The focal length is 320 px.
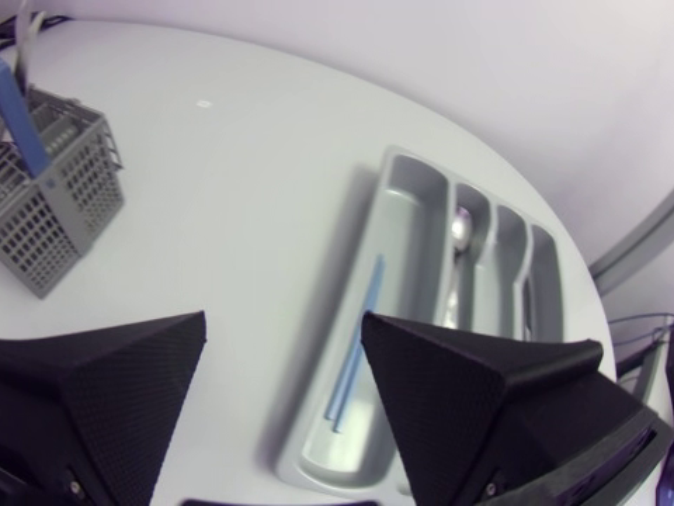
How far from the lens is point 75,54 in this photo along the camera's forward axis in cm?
41.7

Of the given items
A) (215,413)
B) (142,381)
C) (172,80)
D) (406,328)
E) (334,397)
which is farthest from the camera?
(172,80)

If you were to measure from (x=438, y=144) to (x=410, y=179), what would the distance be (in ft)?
0.590

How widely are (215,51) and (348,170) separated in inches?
15.54

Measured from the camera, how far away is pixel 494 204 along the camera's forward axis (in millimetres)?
368

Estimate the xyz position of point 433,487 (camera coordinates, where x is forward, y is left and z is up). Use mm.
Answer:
(63, -27, -59)

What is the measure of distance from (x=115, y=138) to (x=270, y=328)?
322 millimetres

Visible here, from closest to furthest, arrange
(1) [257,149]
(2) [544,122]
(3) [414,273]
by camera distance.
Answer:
(3) [414,273], (1) [257,149], (2) [544,122]

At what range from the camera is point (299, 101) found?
1.523ft

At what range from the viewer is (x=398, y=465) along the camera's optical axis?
0.207 m

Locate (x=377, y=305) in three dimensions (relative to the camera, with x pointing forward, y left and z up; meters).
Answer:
(0.312, -0.040, -0.052)

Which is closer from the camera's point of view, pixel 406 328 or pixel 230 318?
pixel 406 328

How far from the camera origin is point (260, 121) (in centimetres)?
41.4

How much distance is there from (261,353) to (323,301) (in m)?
0.077

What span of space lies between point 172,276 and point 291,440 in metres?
0.179

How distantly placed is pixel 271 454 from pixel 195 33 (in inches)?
30.88

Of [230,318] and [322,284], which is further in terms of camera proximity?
[322,284]

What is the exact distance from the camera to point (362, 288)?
0.293m

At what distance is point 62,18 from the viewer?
1.642 feet

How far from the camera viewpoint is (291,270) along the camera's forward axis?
0.306 metres

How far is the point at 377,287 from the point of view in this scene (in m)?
0.321

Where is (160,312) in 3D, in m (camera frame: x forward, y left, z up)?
(0.245, 0.151, -0.054)

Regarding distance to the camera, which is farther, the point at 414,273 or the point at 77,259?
the point at 414,273
